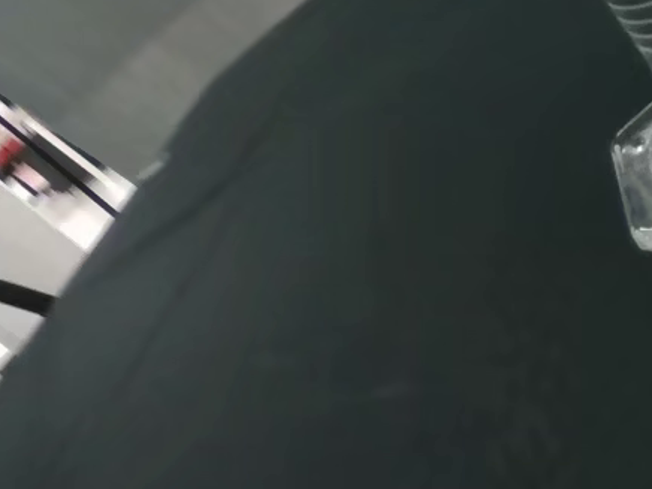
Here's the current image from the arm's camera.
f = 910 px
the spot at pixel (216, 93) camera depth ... 88.4 cm.
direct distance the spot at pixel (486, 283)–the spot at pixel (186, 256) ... 30.2 cm.
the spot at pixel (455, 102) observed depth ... 40.6 cm.
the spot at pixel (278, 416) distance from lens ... 32.6 cm.
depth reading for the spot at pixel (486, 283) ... 28.5 cm.
